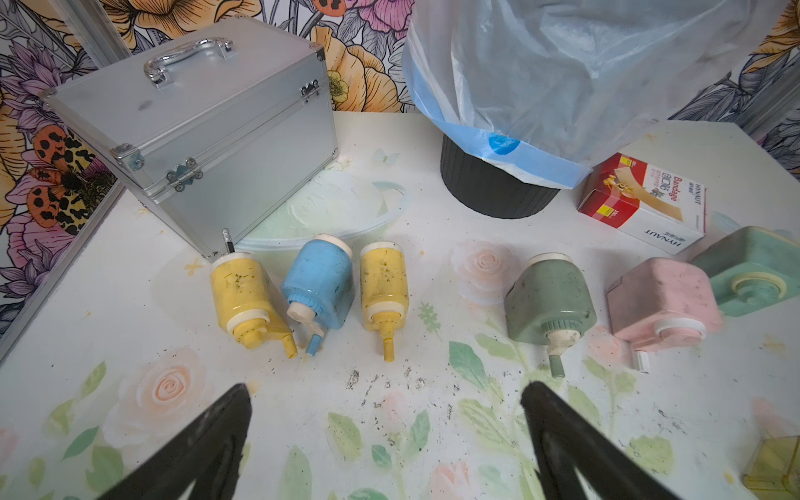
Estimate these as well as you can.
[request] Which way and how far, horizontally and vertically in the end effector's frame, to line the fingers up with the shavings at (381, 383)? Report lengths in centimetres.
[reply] To line the gripper up with the shavings at (381, 383) in its own frame, it should move 1.0 centimetres left and 16.8 centimetres down.
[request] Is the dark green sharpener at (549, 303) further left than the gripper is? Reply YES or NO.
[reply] NO
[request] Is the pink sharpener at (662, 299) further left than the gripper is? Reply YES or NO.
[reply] NO
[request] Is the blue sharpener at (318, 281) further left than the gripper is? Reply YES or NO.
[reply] YES
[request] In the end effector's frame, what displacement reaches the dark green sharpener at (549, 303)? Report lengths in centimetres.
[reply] Shift 14.7 centimetres right, 7.7 centimetres down and 14.7 centimetres forward.
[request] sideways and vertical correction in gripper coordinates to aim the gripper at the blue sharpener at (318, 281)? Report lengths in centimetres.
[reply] The alignment correction needed for the blue sharpener at (318, 281) in the gripper's frame is 6.8 centimetres left and 6.2 centimetres down.
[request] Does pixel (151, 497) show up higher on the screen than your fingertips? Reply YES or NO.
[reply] NO.
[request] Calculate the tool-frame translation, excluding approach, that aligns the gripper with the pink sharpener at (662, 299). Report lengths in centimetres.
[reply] In the tool frame, pointing the fingers straight at the pink sharpener at (662, 299) calls for a shift of 26.1 centimetres right and 8.0 centimetres down.
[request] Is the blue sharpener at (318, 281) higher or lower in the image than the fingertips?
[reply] The blue sharpener at (318, 281) is higher in the image.
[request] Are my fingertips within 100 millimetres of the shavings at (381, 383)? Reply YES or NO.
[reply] NO
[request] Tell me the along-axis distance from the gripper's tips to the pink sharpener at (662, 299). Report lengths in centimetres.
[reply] 15.5 centimetres forward.
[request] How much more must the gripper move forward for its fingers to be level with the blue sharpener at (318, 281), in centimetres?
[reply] Close to 15.7 centimetres.
